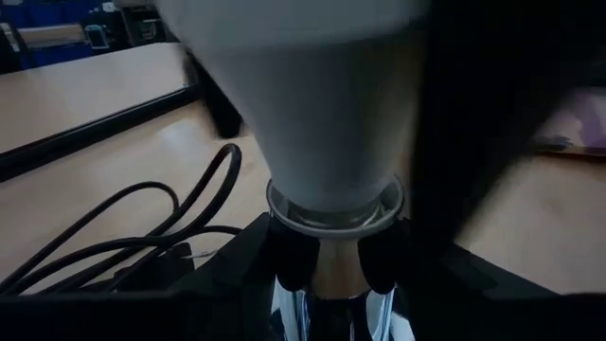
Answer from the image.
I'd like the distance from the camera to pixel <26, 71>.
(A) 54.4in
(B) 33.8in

(B) 33.8in

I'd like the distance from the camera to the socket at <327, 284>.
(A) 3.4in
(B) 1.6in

(A) 3.4in

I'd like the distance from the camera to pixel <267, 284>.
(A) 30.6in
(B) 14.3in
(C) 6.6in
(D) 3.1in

(D) 3.1in

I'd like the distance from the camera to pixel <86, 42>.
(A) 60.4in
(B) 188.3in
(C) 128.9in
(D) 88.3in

(C) 128.9in

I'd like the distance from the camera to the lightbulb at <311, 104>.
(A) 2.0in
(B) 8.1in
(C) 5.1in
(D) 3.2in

(A) 2.0in

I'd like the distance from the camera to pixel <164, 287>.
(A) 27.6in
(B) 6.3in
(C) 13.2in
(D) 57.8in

(B) 6.3in

